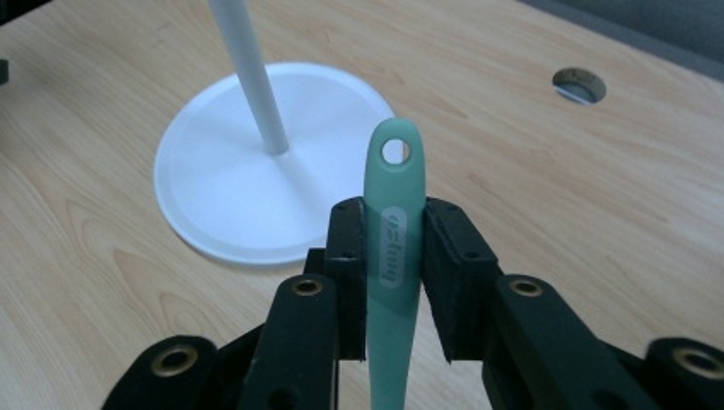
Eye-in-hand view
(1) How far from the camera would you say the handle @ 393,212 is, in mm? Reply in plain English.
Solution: It's 99 mm away.
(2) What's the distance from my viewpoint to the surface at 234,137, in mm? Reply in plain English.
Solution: Roughly 319 mm from the viewpoint.
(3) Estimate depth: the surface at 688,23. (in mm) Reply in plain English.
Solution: Close to 1317 mm.
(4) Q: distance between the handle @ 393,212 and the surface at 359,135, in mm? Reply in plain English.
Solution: I'd say 228 mm.
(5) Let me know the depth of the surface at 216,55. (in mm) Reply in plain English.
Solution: 390 mm, roughly.
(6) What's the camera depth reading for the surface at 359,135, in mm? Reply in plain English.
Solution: Around 318 mm.
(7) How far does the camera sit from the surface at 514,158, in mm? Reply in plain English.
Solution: The camera is 316 mm from the surface at 514,158.
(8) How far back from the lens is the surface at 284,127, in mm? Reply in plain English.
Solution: I'd say 324 mm.
